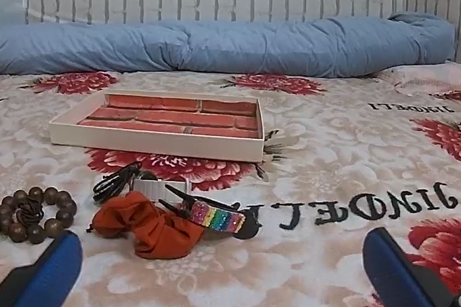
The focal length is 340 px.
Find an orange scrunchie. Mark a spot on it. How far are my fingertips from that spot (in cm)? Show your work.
Where the fingertips would meet: pixel (223, 224), depth ≈ 12.9 cm
Orange scrunchie: pixel (162, 235), depth ≈ 27.0 cm
Ahead = object depth − fingertip depth = 27.0 − 12.9 = 14.1 cm
Right of the fingertips ≈ -4.9 cm
Down from the fingertips ≈ 5.0 cm
Total distance = √(ahead² + right² + down²) = √(14.1² + (-4.9)² + 5.0²) = 15.7 cm
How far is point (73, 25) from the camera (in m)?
1.152
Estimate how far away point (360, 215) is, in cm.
34.5
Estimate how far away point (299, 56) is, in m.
1.069
